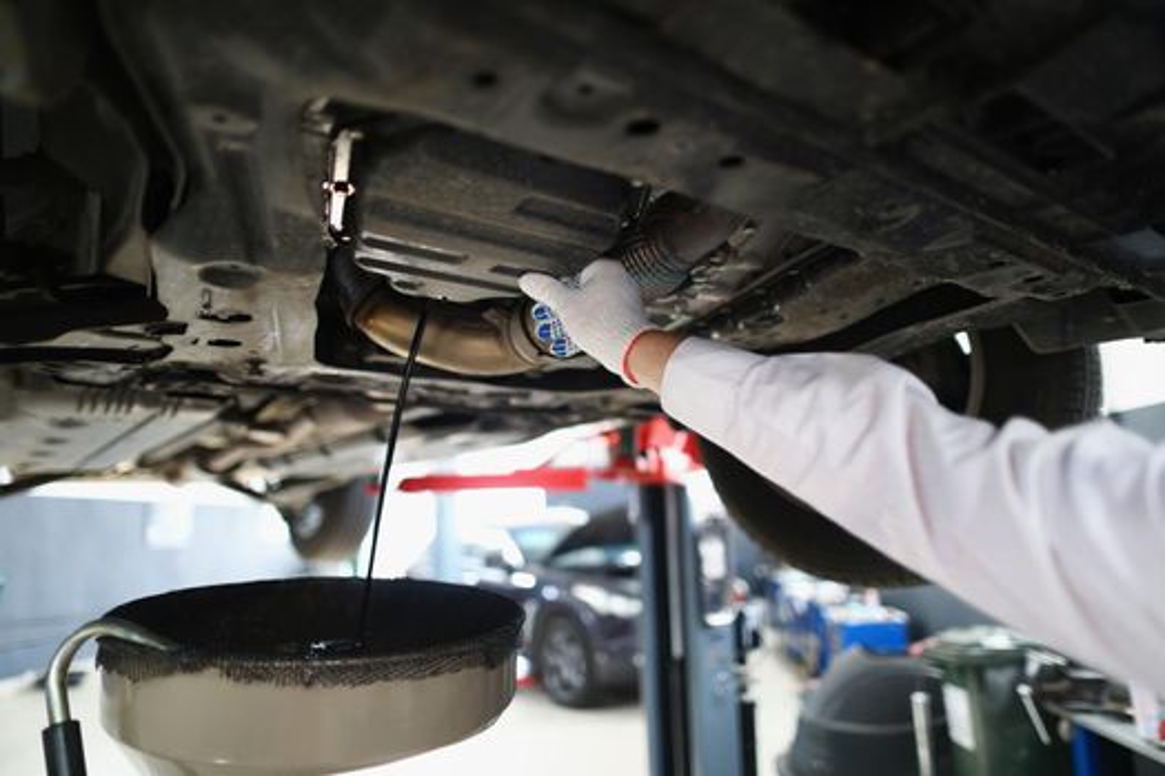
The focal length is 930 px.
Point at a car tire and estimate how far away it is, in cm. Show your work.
Position in the image: (955, 386)
Edge pixels: (760, 542), (1097, 351)
Size in pixels = √((1097 - 760)² + (542 - 351)²) = 387 px
Real size ≈ 54.6 cm
Depth = focal length · real size / size in pixels = 930 · 54.6 / 387 = 131.2 cm
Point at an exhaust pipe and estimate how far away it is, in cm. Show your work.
Position in the image: (513, 320)
Edge pixels: (385, 346), (744, 222)
Size in pixels = √((744 - 385)² + (346 - 222)²) = 380 px
Real size ≈ 41.9 cm
Depth = focal length · real size / size in pixels = 930 · 41.9 / 380 = 102.5 cm
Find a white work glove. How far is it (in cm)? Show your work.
Position in the image: (595, 311)
Edge pixels: (529, 273), (633, 342)
Size in pixels = √((633 - 529)² + (342 - 273)²) = 125 px
Real size ≈ 11.8 cm
Depth = focal length · real size / size in pixels = 930 · 11.8 / 125 = 87.8 cm
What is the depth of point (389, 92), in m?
0.597
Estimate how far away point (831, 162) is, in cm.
70.1
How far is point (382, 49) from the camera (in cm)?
57.7
